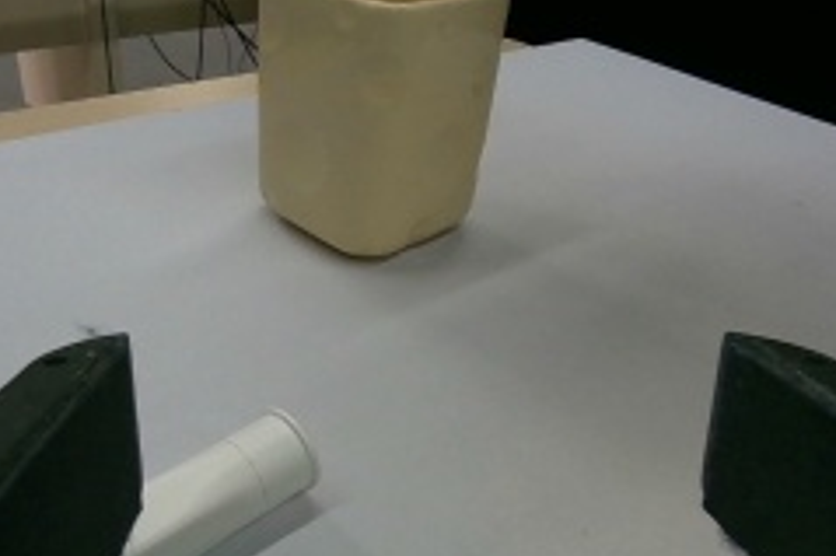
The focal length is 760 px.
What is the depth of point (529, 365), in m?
0.291
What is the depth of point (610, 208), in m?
0.411
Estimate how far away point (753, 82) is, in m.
1.052
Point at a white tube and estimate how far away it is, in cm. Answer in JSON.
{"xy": [253, 470], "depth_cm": 20.8}
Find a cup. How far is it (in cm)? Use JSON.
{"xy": [383, 22], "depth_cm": 27.1}
